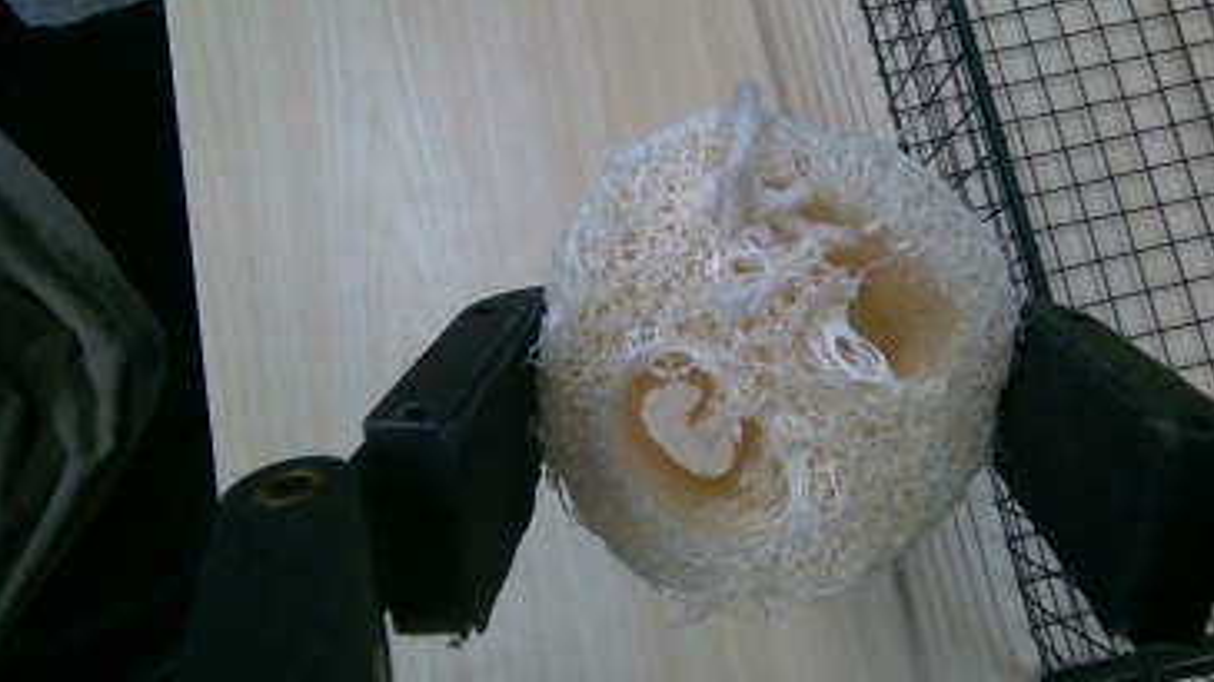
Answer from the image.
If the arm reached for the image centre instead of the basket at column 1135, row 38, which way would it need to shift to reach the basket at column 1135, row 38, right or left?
right
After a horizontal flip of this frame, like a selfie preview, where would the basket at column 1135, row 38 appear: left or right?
left
